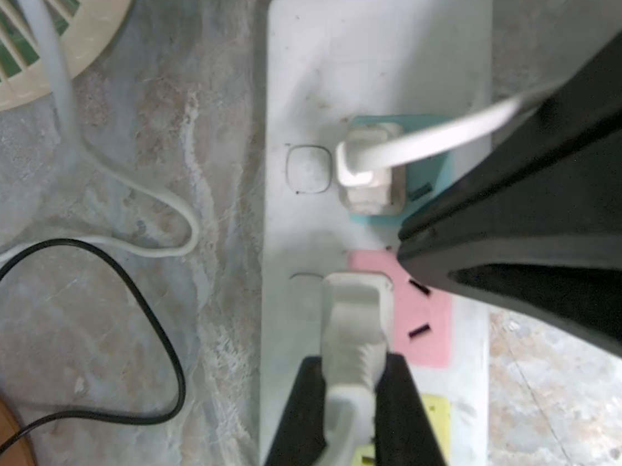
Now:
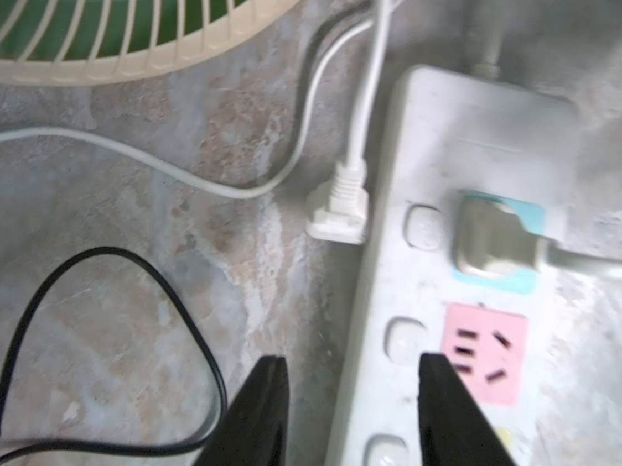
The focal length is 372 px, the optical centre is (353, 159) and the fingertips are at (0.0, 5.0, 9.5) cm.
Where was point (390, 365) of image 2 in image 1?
[295, 323]
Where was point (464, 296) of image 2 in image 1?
[365, 240]
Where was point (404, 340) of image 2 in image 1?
[307, 296]
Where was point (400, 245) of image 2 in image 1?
[286, 193]
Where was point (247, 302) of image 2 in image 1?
[194, 277]
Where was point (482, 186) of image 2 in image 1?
[370, 108]
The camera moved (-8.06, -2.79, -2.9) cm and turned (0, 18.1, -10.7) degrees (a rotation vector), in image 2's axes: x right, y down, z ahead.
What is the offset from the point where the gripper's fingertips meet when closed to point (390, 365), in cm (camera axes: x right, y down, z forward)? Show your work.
Same point in image 1: (295, 323)
Lens distortion: small
Without the rotation = (295, 323) rotated by (0, -18.1, 10.7) degrees = (129, 316)
Parallax in x = 129 − 390 = -261 px
Pixels from centre = 129 − 353 = -224 px
Depth = (focal length × move right − pixels from centre × move ahead) / parallax = (372 × (-8.06) − (-224) × (-2.9)) / (-261) = (-2998.32 − 649.6) / (-261) = -3647.92 / (-261) = 14.0 cm
Right of the camera ≈ 1.4 cm
Down from the camera ≈ 7.2 cm
From the fingertips = (right, down, depth) − fingertips = (1.4, 7.2, 14.0) − (0.0, 5.0, 9.5) = (1.4, 2.2, 4.5) cm
Between the fingers? no
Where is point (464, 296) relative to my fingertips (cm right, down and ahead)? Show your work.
Same point in image 1: (365, 240)
Lens distortion: small
Without the rotation = (365, 240) rotated by (0, -18.1, 10.7) degrees = (229, 233)
Parallax in x = 229 − 464 = -235 px
Pixels from centre = 229 − 353 = -124 px
Depth = (focal length × move right − pixels from centre × move ahead) / parallax = (372 × (-8.06) − (-124) × (-2.9)) / (-235) = (-2998.32 − 359.6) / (-235) = -3357.92 / (-235) = 14.3 cm
Right of the camera ≈ 4.3 cm
Down from the camera ≈ 4.9 cm
From the fingertips = (right, down, depth) − fingertips = (4.3, 4.9, 14.3) − (0.0, 5.0, 9.5) = (4.3, -0.1, 4.8) cm
Between the fingers? no
